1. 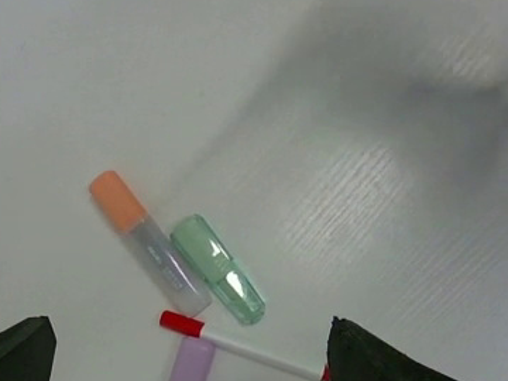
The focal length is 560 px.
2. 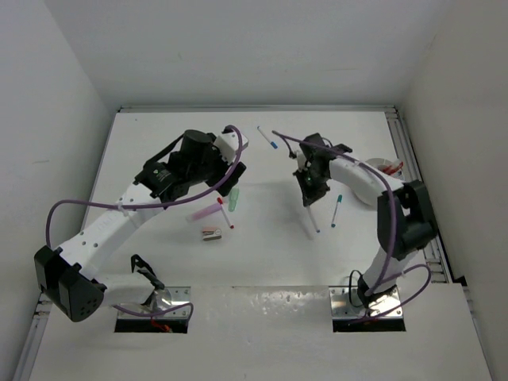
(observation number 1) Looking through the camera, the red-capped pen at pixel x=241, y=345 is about 379 mm away.
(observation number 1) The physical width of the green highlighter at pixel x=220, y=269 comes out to 24 mm.
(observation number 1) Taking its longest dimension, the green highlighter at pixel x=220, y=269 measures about 86 mm.
